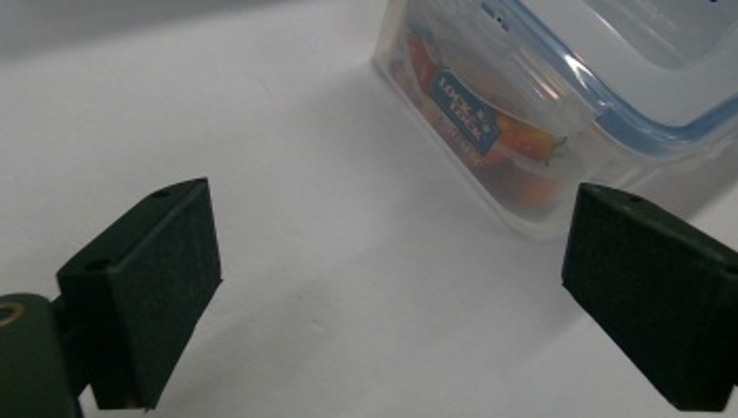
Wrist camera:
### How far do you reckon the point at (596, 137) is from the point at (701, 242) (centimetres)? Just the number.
6.1

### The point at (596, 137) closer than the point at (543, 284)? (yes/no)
Yes.

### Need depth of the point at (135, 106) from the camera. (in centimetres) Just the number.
16.6

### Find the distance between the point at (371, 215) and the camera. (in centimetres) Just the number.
16.7

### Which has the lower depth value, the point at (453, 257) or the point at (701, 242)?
point at (701, 242)

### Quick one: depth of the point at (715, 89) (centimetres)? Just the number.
13.5

